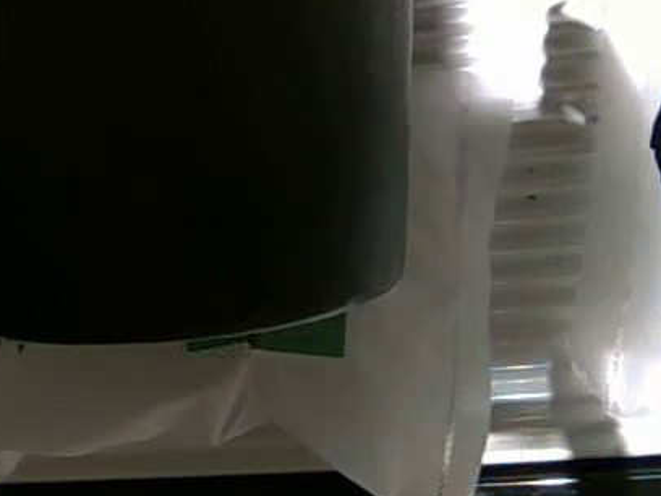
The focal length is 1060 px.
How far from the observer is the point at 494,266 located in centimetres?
18.1

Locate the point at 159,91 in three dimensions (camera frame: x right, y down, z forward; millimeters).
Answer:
(-17, -16, 102)

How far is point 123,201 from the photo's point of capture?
0.349 ft

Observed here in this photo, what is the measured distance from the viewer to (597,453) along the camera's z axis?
7.39 inches

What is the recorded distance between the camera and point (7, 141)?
10.6 centimetres

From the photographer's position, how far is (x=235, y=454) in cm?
18.7

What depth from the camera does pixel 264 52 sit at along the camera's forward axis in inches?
4.09

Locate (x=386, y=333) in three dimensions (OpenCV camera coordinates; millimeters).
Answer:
(8, 13, 175)

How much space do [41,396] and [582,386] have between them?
9.0 centimetres

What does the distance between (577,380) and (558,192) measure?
32 millimetres

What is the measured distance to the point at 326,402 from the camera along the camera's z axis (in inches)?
6.84

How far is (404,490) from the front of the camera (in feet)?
0.575

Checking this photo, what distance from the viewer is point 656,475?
0.188m

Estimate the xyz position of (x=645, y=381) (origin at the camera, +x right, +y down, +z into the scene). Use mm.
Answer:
(51, 22, 185)

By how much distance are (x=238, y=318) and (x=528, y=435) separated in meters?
0.090
